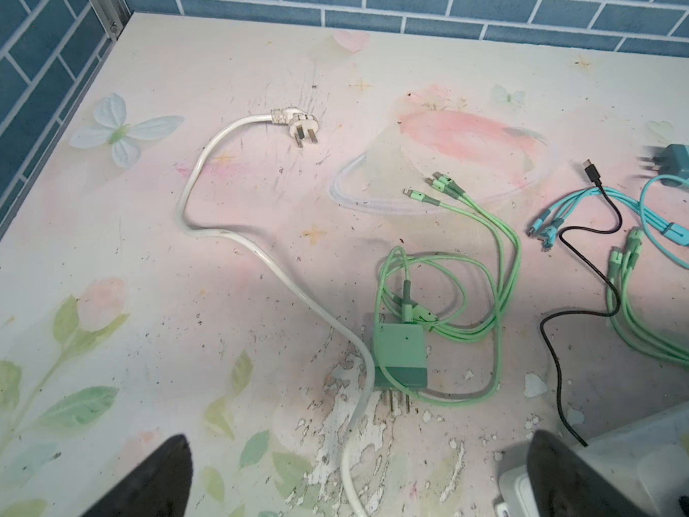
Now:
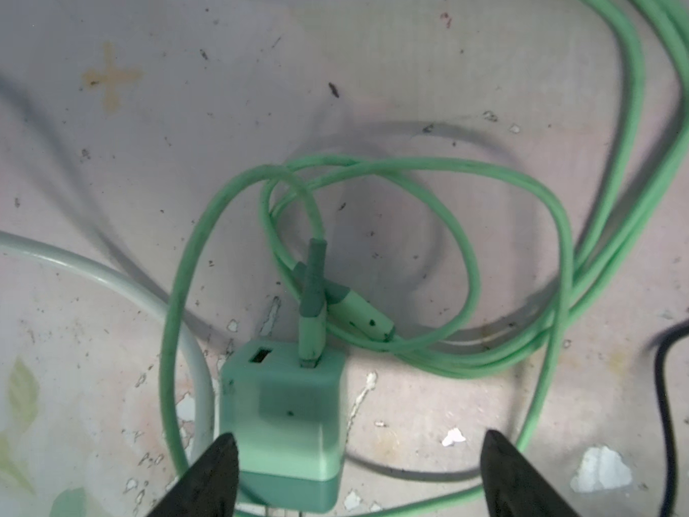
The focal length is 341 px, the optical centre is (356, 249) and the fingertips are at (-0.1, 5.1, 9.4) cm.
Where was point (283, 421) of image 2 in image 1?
[403, 341]
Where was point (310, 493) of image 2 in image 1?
[417, 374]
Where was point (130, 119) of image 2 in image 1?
[320, 247]
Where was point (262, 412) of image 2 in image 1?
[393, 339]
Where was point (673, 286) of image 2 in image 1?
[533, 305]
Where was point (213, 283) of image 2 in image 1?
[353, 310]
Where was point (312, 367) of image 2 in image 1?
[411, 324]
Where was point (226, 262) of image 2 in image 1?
[360, 300]
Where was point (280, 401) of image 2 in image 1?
[401, 333]
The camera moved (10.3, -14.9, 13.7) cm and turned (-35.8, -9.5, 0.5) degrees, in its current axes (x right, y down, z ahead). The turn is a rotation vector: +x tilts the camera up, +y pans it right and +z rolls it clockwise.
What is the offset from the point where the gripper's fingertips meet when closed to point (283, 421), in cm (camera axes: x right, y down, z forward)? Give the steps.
Same point in image 1: (403, 341)
Lens distortion: small
With the camera's turn undone = (403, 341) rotated by (35.8, 9.5, -0.5) degrees = (467, 118)
Disparity in y = 118 - 421 = -303 px
Pixels from centre = 118 - 249 = -131 px
Depth = (focal length * move down - pixels from centre * move ahead) / disparity = (341 * (-14.9) - (-131) * 13.7) / (-303) = (-5080.9 - (-1794.7)) / (-303) = -3286.2 / (-303) = 10.8 cm
Right of the camera: about -2.3 cm
Down from the camera: about 5.1 cm
From the fingertips = (right, down, depth) - fingertips = (-2.3, 5.1, 10.8) - (-0.1, 5.1, 9.4) = (-2.2, 0.0, 1.4) cm
Between the fingers? maybe
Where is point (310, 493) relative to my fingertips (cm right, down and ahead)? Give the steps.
Same point in image 1: (417, 374)
Lens distortion: small
With the camera's turn undone = (417, 374) rotated by (35.8, 9.5, -0.5) degrees = (477, 153)
Disparity in y = 153 - 493 = -340 px
Pixels from centre = 153 - 249 = -96 px
Depth = (focal length * move down - pixels from centre * move ahead) / disparity = (341 * (-14.9) - (-96) * 13.7) / (-340) = (-5080.9 - (-1315.2)) / (-340) = -3765.7 / (-340) = 11.1 cm
Right of the camera: about -1.5 cm
Down from the camera: about 7.4 cm
From the fingertips = (right, down, depth) - fingertips = (-1.5, 7.4, 11.1) - (-0.1, 5.1, 9.4) = (-1.4, 2.3, 1.7) cm
Between the fingers? no
